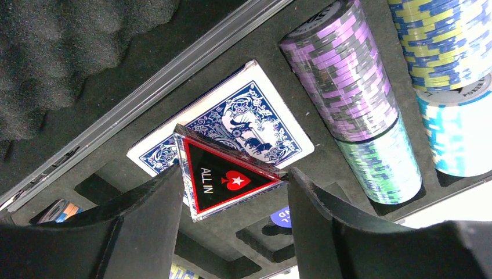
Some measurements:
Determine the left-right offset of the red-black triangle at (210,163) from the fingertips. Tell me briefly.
Approximately 1.3 cm to the left.

